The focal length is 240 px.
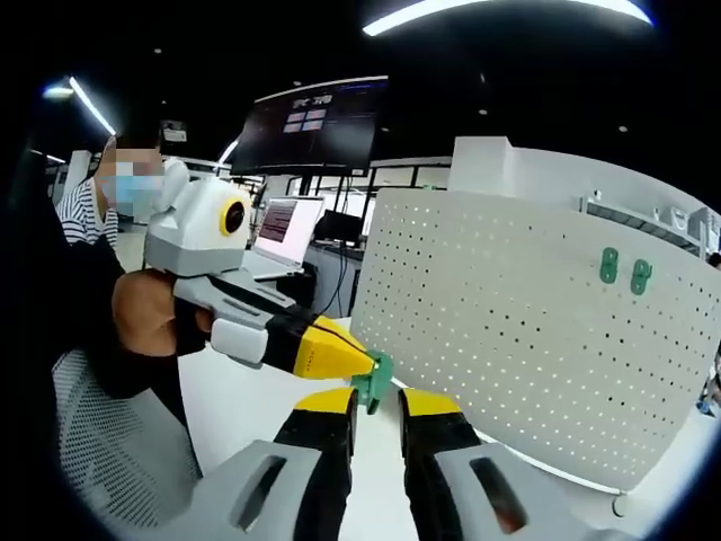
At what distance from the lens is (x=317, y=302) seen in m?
2.643

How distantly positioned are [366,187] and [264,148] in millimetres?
4425

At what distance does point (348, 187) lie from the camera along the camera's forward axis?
16.692 feet

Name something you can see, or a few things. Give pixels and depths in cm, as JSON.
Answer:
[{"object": "monitor", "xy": [282, 231], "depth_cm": 80.2}, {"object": "large dark screen", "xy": [310, 130], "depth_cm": 63.3}, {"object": "small green hook", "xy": [377, 378], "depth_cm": 14.2}]

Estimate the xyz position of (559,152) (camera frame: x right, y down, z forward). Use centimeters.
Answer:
(224.9, -148.5, 191.6)

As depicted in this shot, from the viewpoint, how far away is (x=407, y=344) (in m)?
0.423

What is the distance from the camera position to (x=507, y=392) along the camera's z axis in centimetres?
28.1

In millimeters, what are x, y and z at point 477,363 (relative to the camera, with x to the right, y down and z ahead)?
(160, 133, 322)

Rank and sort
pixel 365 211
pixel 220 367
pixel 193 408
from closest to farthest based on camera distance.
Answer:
pixel 193 408 < pixel 220 367 < pixel 365 211

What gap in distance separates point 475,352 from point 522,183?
2.804 m

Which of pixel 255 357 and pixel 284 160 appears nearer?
pixel 255 357

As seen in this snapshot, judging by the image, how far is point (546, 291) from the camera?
253 mm

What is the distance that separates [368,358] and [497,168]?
2.969 metres

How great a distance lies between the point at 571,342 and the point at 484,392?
15.4 cm

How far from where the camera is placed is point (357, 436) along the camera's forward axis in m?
0.283

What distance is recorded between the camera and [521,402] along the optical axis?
0.859 ft

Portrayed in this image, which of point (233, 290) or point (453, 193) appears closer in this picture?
point (233, 290)

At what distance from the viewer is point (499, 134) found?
231.2cm
